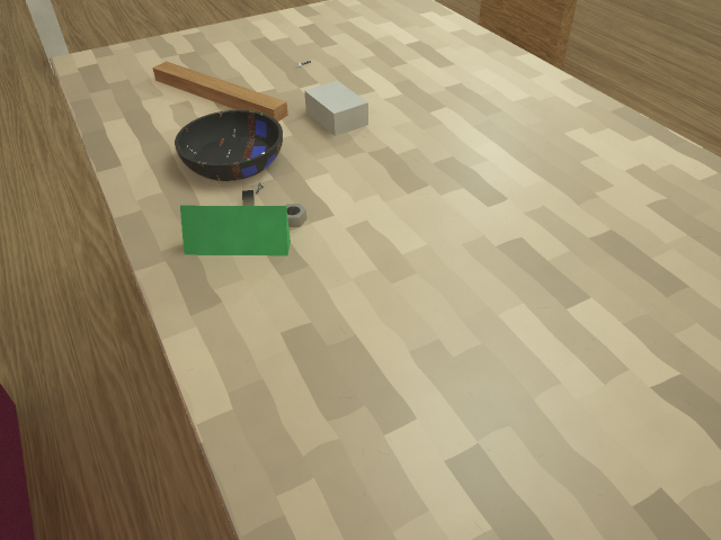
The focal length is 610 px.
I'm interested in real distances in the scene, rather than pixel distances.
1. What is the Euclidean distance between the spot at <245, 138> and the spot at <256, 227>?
Approximately 22.7 cm.
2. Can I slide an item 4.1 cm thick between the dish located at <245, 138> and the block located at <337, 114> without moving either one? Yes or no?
Yes.
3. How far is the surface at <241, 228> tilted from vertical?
Approximately 27 degrees.
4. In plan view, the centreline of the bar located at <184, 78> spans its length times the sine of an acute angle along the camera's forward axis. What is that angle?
Approximately 35 degrees.
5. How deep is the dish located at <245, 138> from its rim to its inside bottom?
Approximately 3.0 cm.
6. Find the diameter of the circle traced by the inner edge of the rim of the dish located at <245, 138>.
Approximately 12.6 cm.
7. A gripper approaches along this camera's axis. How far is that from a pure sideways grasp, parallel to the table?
Approximately 43 degrees.
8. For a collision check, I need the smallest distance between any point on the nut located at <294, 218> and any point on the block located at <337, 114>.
Approximately 17.3 cm.
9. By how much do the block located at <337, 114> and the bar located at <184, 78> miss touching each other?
Approximately 2.7 cm.
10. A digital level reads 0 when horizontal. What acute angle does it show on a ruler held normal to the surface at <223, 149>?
Approximately 90 degrees.
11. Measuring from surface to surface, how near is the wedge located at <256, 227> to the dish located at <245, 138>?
Approximately 9.8 cm.
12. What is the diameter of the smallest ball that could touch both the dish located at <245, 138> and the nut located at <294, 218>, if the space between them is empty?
Approximately 7.9 cm.
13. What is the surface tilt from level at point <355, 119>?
Approximately 90 degrees.
